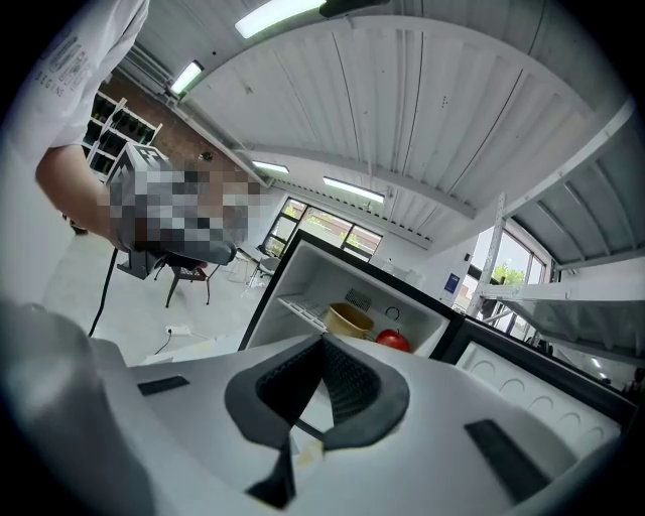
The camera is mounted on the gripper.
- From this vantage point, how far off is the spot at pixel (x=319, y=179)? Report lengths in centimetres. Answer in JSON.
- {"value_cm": 352.7}
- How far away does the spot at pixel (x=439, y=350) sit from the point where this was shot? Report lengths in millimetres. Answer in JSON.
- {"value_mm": 229}
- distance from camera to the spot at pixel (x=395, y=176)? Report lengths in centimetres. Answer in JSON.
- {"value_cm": 203.0}
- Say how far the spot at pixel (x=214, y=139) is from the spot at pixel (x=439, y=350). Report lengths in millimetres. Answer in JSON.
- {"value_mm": 4913}
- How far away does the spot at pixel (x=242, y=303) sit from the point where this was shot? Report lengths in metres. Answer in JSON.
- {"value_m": 2.100}
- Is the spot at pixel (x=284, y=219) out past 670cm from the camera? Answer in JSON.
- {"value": false}
